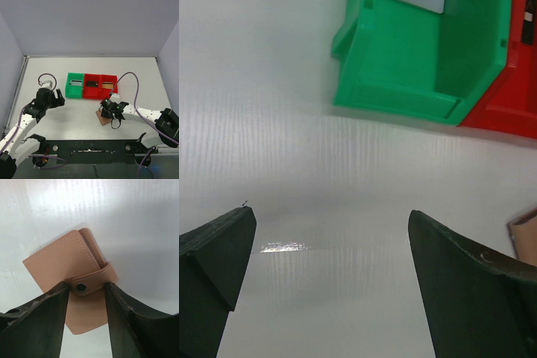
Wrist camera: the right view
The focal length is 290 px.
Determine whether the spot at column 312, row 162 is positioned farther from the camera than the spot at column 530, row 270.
yes
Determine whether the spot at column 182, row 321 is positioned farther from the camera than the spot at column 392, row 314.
no
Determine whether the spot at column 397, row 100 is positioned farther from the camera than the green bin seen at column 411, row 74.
no
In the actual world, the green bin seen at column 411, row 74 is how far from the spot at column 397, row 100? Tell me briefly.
About 6.1 cm apart.
